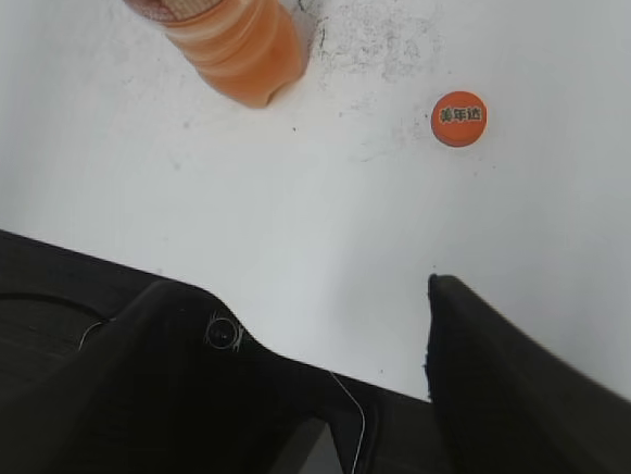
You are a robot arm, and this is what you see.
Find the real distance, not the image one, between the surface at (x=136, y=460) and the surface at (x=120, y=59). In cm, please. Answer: ~30.2 cm
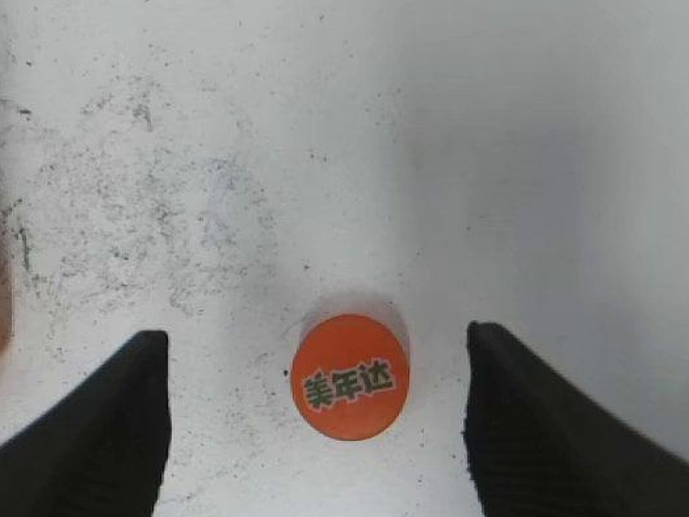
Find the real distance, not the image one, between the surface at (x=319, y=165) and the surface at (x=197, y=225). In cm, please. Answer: ~3.6 cm
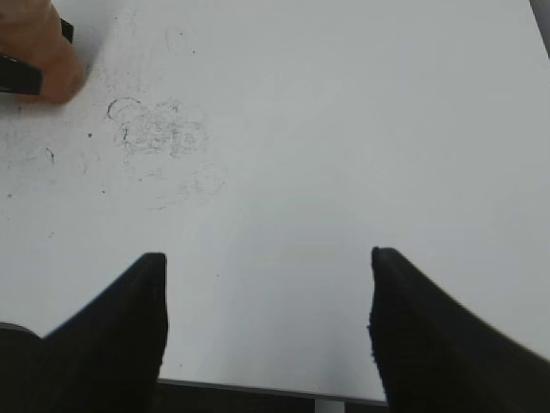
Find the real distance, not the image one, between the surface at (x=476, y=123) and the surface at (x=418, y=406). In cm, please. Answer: ~38.8 cm
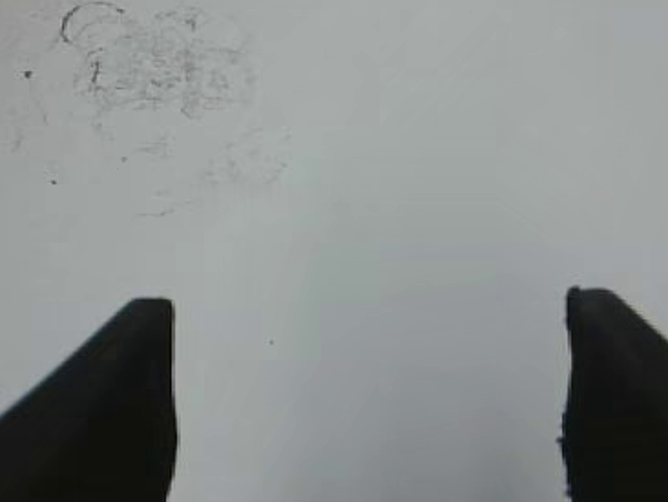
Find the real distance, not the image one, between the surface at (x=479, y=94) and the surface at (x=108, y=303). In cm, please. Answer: ~18.3 cm
